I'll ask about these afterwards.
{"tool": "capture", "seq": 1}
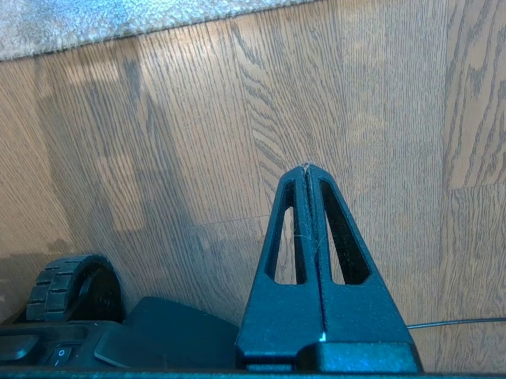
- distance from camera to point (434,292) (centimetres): 53.0
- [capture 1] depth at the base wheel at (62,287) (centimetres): 46.2
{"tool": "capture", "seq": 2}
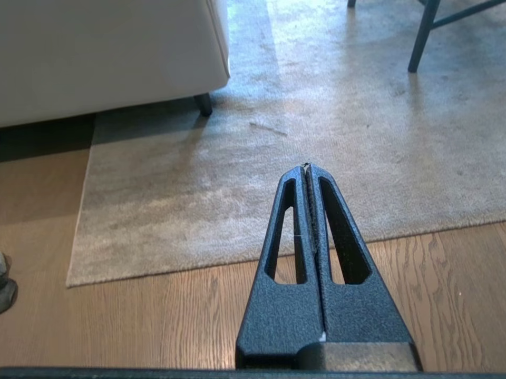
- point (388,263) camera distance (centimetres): 71.2
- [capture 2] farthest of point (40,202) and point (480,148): point (40,202)
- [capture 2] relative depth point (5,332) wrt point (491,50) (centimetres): -18.2
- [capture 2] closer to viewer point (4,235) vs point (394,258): point (394,258)
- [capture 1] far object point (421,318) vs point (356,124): point (421,318)
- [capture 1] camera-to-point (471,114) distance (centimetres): 41.6
